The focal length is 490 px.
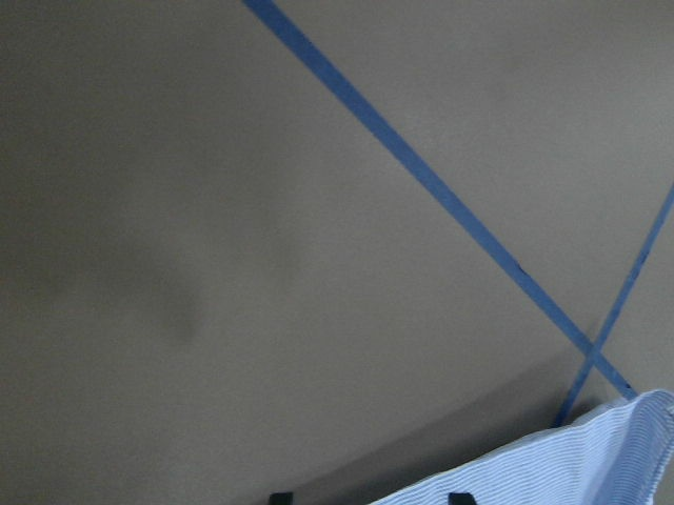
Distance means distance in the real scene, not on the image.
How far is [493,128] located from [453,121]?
0.092 feet

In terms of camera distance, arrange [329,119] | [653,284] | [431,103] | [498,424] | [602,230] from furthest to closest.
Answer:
[653,284]
[602,230]
[498,424]
[431,103]
[329,119]

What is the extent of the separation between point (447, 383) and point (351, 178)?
0.126 metres

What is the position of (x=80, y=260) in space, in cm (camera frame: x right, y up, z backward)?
(-9.4, -0.2, -17.9)

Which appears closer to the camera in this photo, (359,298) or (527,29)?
(359,298)

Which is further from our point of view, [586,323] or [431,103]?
[586,323]

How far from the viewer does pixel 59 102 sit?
0.560 feet

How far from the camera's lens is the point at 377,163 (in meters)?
0.232

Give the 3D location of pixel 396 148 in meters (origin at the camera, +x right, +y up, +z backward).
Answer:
(0.028, 0.051, -0.235)

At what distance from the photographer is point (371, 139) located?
0.229 m

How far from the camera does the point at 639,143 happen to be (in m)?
0.327

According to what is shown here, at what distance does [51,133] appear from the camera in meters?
0.171

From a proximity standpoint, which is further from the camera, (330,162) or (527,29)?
(527,29)

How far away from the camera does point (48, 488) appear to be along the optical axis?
0.594 feet

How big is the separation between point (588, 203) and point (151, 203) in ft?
0.839

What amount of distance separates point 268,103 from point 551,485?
27.0 cm

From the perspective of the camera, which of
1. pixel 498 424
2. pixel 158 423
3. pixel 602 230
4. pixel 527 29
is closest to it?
pixel 158 423

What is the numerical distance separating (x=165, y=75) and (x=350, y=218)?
0.098 meters

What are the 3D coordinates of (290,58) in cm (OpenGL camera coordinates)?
(-2.0, 8.4, -20.9)

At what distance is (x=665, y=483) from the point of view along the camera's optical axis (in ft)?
1.215

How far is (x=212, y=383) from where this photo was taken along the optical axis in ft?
0.679

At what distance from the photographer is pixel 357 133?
0.741 ft

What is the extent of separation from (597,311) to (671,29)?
0.203 metres
